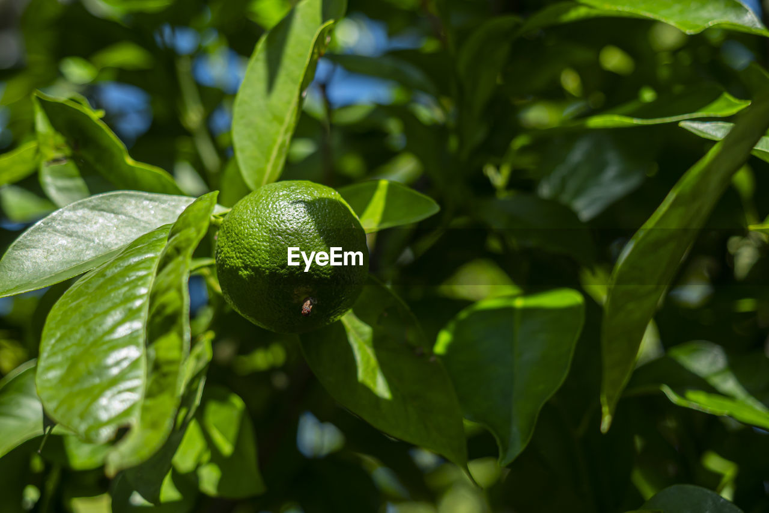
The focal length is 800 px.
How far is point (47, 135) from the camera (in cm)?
38.7
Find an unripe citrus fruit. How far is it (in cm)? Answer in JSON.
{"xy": [268, 255], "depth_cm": 29.5}
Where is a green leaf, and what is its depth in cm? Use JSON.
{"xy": [166, 340], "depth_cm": 24.4}
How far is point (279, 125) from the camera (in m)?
0.352
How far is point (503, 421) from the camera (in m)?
0.329
